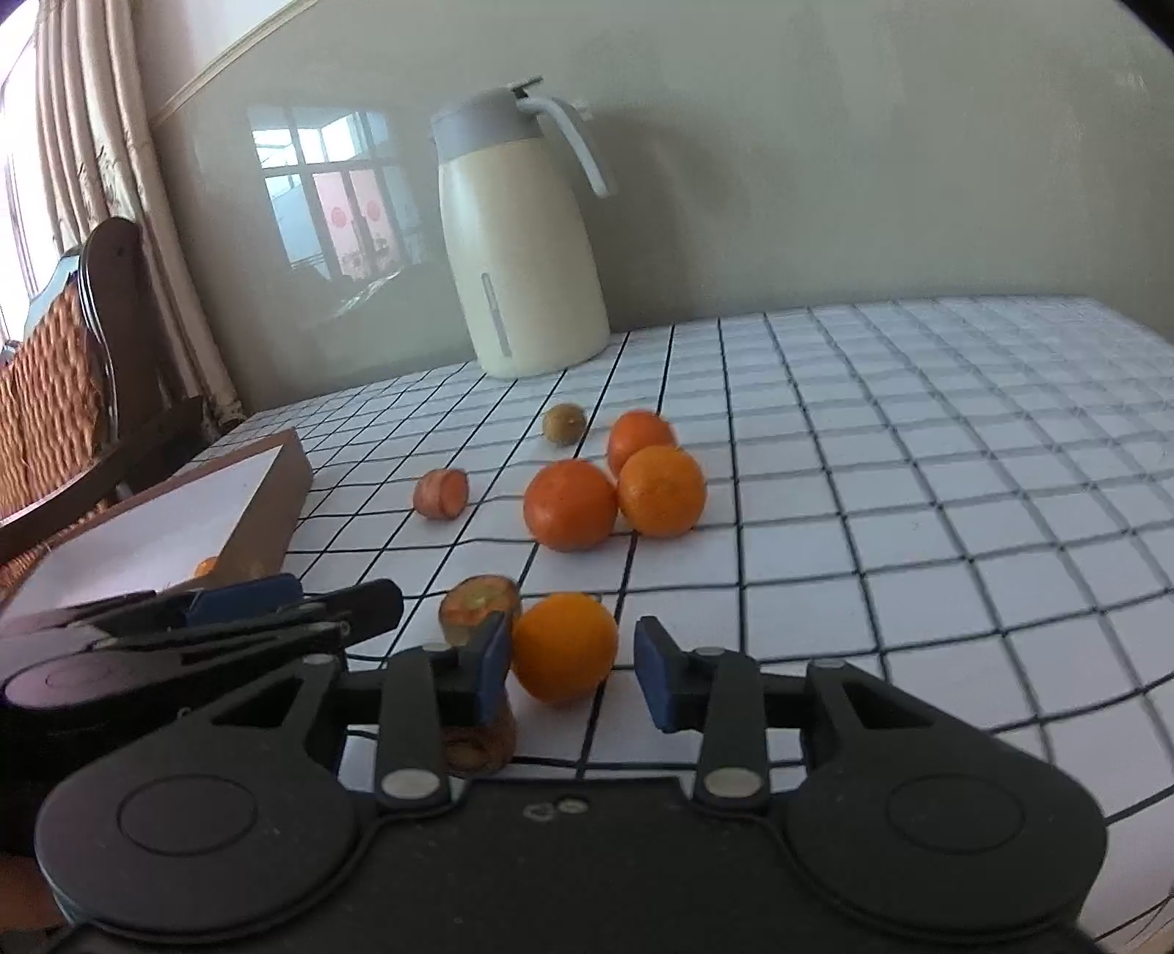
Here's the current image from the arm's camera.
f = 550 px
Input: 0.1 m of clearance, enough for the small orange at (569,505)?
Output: Yep
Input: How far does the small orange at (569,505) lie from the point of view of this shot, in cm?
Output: 22.8 cm
